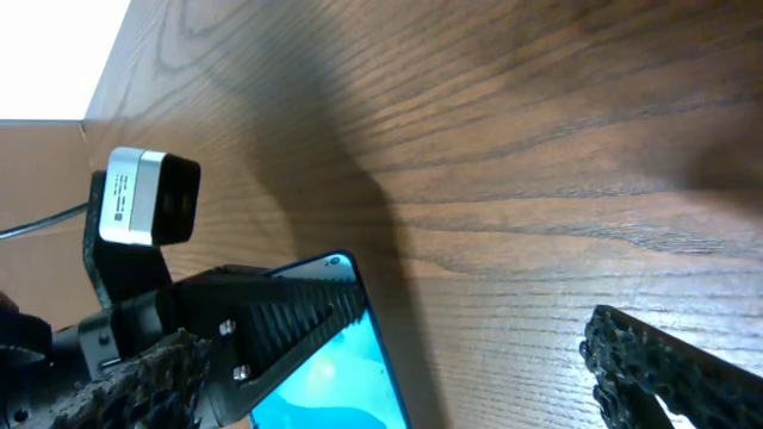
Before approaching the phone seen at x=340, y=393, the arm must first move 2.0 cm to the left and 9.5 cm down.
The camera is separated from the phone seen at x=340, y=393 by 19.7 cm.
